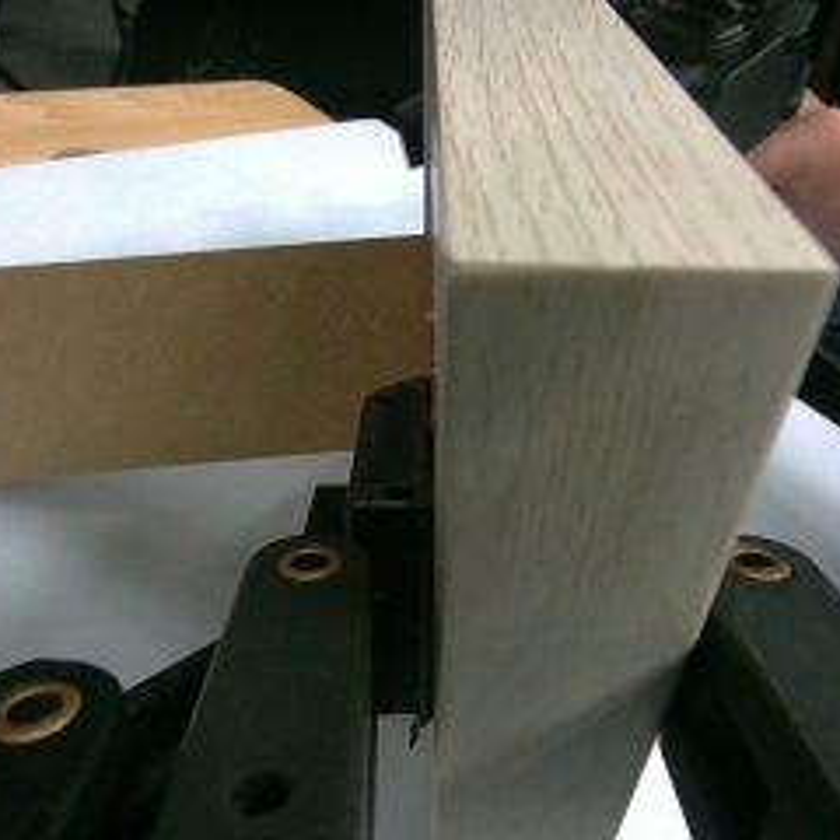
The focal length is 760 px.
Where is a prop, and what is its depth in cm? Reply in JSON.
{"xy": [138, 358], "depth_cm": 20.0}
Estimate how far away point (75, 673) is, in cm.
6.1
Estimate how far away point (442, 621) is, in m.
0.067
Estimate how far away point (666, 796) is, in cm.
24.5
